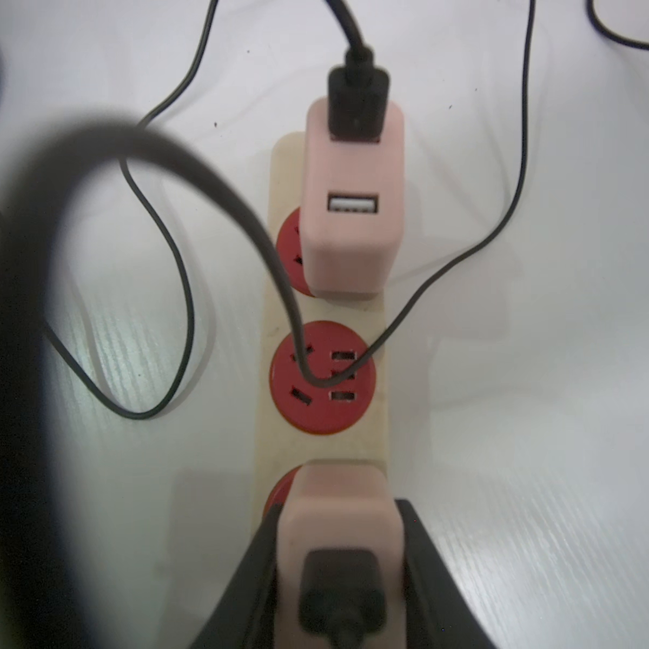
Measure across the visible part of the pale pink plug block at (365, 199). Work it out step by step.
Physical size ≈ 2.5 cm
Opposite edges: (301, 196), (404, 202)
Size in pixels = sqrt((404 - 301)^2 + (202 - 196)^2) = 103 px
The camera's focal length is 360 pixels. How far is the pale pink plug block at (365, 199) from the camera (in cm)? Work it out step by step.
Distance = focal length * physical size / size in pixels = 360 * 2.5 / 103 = 8.7 cm
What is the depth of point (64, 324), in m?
0.16
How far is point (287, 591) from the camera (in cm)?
7.2
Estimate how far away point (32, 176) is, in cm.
17.5
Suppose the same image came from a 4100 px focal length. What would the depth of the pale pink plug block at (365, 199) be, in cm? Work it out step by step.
Distance = focal length * physical size / size in pixels = 4100 * 2.5 / 103 = 99.5 cm
